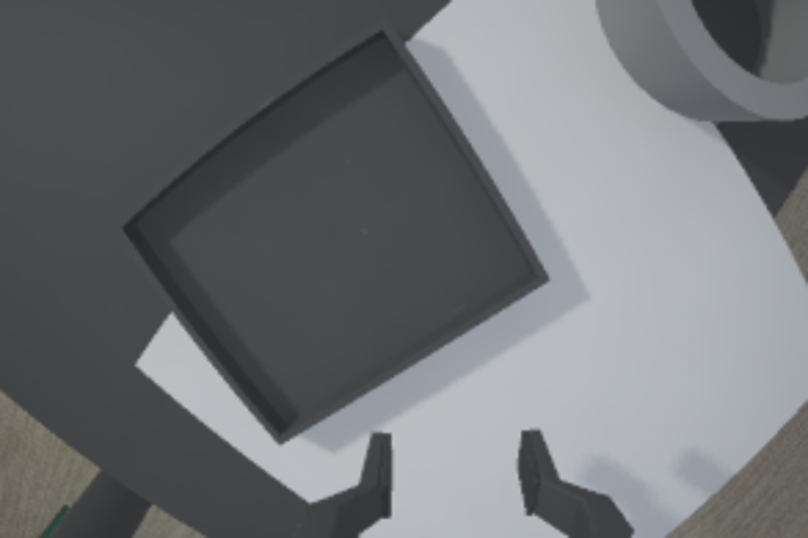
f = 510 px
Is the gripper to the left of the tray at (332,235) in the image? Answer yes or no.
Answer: no
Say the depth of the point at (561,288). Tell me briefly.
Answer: Depth: 21.0 cm.
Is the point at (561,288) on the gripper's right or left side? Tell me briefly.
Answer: right
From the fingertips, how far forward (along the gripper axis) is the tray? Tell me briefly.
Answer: Roughly 7.0 cm.
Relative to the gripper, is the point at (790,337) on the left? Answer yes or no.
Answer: no
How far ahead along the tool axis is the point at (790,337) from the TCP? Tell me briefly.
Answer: The point at (790,337): 7.5 cm.
